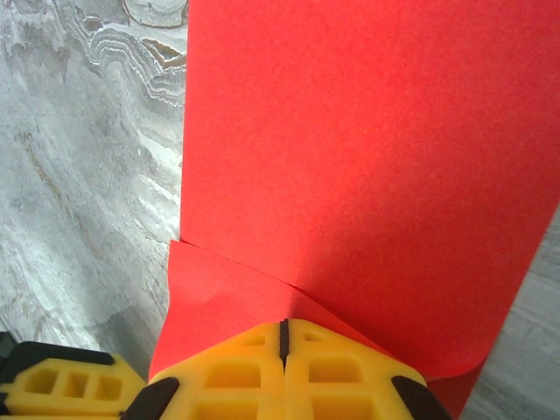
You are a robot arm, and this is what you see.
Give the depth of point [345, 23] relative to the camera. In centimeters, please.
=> 6.9
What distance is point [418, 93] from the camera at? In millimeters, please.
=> 63
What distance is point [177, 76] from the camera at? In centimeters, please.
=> 10.8
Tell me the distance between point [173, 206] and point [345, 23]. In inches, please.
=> 3.3
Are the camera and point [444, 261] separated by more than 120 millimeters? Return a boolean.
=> false
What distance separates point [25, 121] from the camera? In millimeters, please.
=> 214
